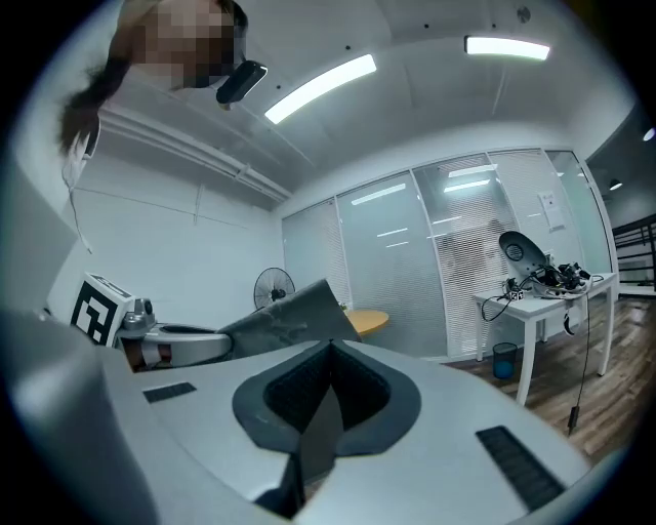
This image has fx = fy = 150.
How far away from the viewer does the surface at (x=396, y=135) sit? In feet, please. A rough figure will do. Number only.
6
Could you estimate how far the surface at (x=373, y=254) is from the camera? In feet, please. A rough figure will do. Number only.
6
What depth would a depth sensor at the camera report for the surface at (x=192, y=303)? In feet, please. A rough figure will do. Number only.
5
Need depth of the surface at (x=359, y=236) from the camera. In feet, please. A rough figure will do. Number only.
6
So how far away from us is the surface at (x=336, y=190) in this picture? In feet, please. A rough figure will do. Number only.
7
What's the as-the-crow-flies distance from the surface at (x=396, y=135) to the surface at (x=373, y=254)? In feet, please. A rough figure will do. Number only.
6
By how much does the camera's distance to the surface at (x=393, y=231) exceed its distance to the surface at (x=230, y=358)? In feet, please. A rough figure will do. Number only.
5
